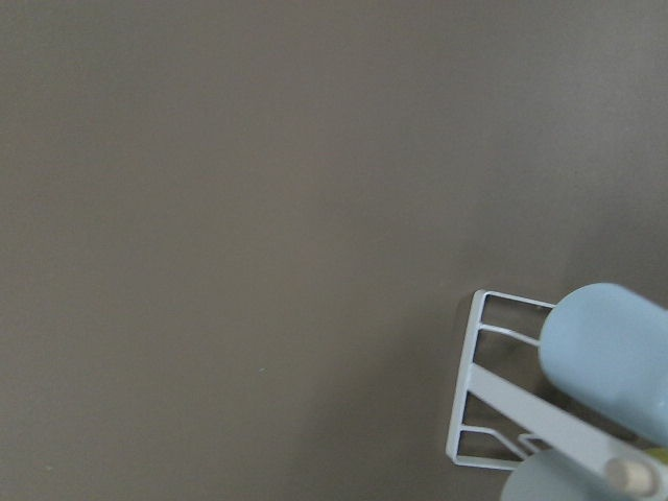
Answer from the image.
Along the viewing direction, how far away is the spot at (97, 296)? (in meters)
~0.321 m

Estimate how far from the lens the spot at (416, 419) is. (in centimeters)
~36.6 cm

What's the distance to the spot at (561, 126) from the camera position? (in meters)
~0.386 m

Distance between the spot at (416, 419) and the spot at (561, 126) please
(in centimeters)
~25.5 cm

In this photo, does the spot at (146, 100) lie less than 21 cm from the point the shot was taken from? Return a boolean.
false

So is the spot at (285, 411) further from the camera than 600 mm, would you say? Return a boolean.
false

